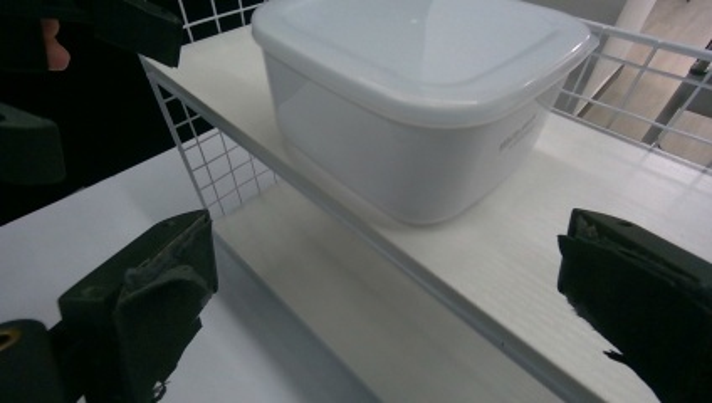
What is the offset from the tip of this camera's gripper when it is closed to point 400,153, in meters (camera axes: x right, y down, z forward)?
(0.008, -0.024, 0.023)

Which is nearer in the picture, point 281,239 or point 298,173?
point 298,173

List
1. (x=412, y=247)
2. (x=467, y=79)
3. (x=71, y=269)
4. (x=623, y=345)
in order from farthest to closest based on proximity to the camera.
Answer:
(x=71, y=269), (x=412, y=247), (x=467, y=79), (x=623, y=345)

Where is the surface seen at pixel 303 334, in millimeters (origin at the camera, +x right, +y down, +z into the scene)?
(-48, 122, 332)

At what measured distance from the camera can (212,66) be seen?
0.864 feet

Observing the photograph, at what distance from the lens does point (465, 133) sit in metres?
0.124

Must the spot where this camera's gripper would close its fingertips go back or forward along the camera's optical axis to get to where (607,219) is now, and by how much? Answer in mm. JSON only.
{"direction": "back", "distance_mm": 31}

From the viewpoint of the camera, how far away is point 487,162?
0.148m

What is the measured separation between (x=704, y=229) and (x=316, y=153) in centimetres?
18.1

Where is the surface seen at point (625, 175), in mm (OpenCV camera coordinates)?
(138, -13, 185)

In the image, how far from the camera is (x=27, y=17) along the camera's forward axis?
0.489 feet

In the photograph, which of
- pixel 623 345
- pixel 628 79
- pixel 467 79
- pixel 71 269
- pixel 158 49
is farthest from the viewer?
pixel 628 79

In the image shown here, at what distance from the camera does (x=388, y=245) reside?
0.157 m

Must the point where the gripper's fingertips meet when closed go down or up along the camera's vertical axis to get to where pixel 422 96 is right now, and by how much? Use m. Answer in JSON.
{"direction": "up", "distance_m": 0.040}

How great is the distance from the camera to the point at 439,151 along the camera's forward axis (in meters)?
0.129

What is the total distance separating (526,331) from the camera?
0.422 feet

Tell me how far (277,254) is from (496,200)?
26.0 centimetres

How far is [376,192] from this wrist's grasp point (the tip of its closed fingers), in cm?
4.9

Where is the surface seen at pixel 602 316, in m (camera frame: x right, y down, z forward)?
(0.053, 0.025, 0.077)

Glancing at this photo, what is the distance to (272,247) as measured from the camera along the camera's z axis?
0.384 metres

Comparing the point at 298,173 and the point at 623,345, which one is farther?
the point at 298,173

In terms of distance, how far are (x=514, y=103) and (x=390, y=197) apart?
5.9 centimetres

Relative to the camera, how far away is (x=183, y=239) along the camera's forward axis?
0.075m

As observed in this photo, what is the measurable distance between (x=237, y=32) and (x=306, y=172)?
0.190 meters

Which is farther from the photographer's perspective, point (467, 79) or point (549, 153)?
point (549, 153)

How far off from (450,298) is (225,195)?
36.1cm

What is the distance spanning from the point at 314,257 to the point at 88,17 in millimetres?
268
